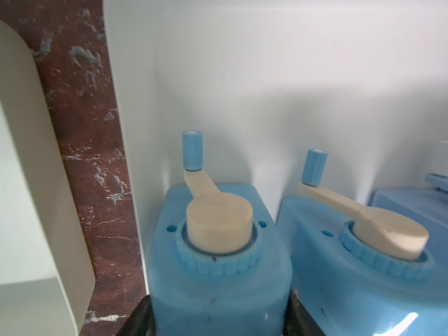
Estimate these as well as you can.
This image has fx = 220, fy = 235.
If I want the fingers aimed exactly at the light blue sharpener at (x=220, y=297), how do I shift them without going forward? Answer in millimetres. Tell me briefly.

Translate 0 millimeters right and 27 millimeters up.

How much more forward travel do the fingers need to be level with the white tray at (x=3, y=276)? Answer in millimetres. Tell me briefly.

44 millimeters from the fingertips.

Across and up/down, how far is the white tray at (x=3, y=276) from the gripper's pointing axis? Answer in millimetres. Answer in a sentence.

It's 151 millimeters left and 37 millimeters down in the gripper's frame.

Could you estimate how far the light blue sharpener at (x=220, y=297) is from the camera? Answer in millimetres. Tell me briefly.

Roughly 68 millimeters from the viewpoint.

